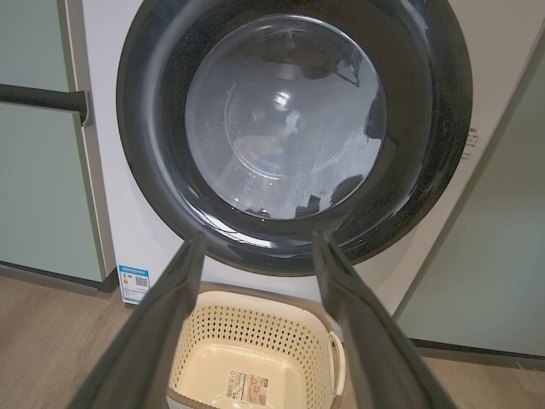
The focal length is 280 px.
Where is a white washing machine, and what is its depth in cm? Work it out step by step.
Pixel: (292, 101)
Edge pixels: (100, 156), (479, 156)
Span in pixels = 479 − 100 = 379 px
Actual span ≈ 58.8 cm
Depth = focal length × actual span / span in pixels = 280 × 58.8 / 379 = 43.4 cm
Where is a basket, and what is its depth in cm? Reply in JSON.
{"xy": [259, 353], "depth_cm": 59.8}
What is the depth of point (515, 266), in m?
0.472
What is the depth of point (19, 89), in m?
0.433
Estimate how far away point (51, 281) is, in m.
0.719
